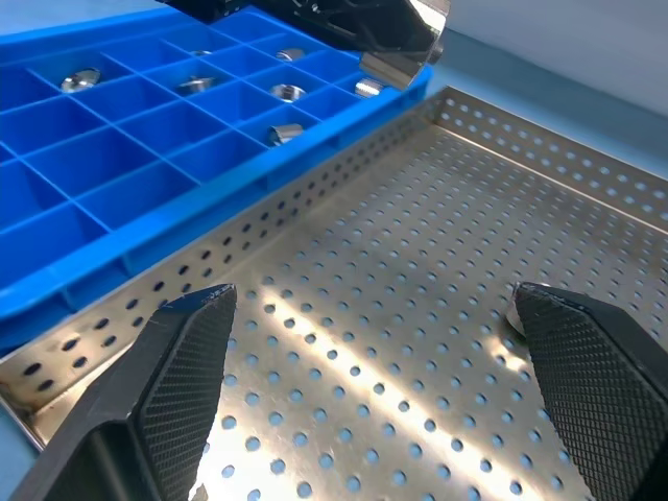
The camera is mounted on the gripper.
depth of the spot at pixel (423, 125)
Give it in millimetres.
I'd estimate 418 millimetres.
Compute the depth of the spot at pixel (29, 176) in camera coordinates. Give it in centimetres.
I'd estimate 23.2 centimetres.
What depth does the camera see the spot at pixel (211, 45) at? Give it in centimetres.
42.3 centimetres from the camera.
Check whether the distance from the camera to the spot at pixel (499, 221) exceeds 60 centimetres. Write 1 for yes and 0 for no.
0
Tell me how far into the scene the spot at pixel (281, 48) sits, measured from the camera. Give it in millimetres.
434 millimetres or so.
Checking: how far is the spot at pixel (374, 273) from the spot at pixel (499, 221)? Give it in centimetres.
Around 13.7 centimetres, point to point.
